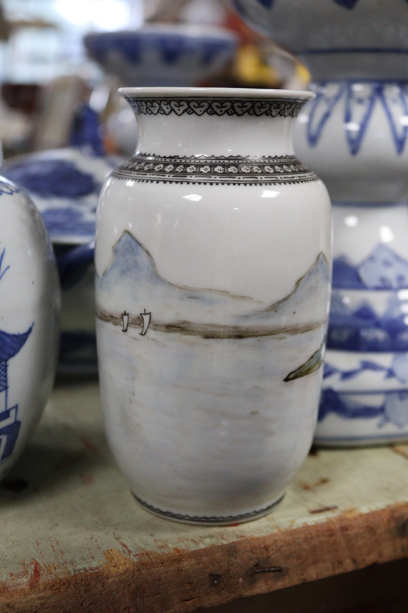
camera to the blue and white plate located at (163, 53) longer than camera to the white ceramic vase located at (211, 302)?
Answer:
yes
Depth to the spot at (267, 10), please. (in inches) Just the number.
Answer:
24.8
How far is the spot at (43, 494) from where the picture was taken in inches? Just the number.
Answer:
23.8
